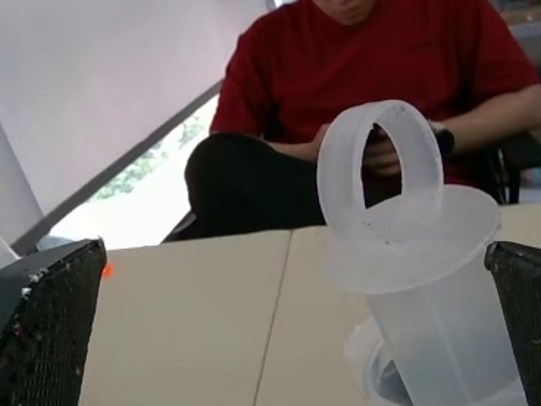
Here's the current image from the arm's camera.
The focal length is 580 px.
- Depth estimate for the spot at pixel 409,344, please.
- about 13.5 centimetres
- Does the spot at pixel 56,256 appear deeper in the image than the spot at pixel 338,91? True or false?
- false
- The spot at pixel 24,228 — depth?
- about 94.2 centimetres
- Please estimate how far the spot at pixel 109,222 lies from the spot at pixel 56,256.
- about 116.5 centimetres
